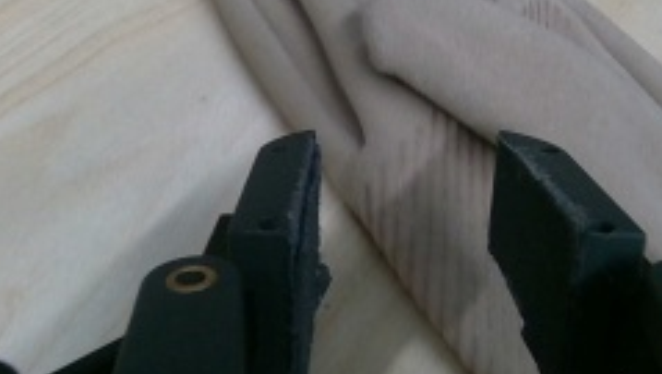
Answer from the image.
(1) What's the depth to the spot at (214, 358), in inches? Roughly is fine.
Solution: approximately 2 inches
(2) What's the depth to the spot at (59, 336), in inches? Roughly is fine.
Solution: approximately 4 inches
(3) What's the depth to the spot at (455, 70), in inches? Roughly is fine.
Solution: approximately 4 inches
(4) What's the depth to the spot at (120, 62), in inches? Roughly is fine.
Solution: approximately 5 inches
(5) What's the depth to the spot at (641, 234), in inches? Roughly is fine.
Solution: approximately 3 inches
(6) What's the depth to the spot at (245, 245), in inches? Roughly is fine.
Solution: approximately 3 inches
